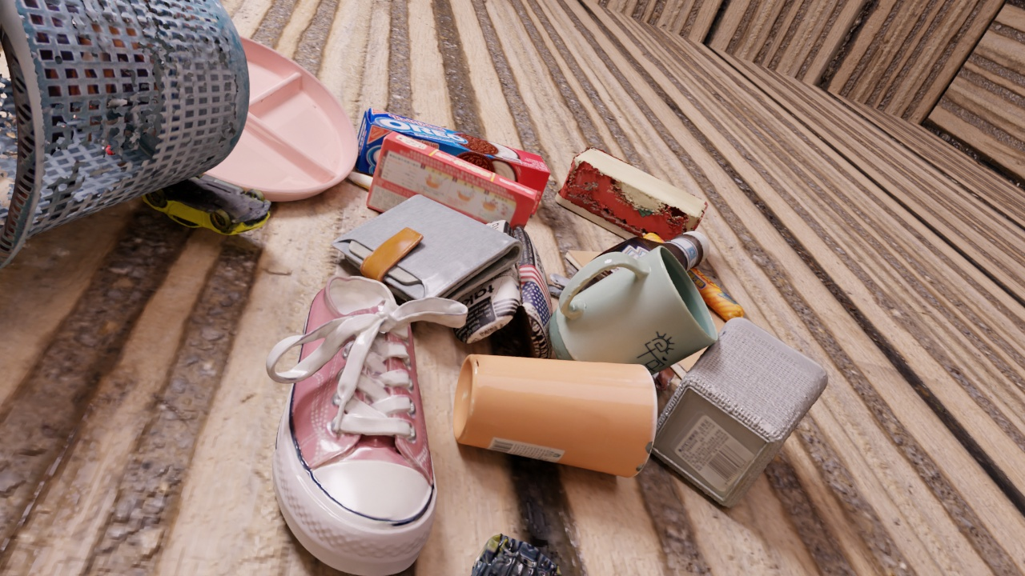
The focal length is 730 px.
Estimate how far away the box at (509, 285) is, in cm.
63.5
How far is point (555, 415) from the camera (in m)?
0.455
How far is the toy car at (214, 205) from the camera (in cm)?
57.8
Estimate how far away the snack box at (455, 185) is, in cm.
70.5
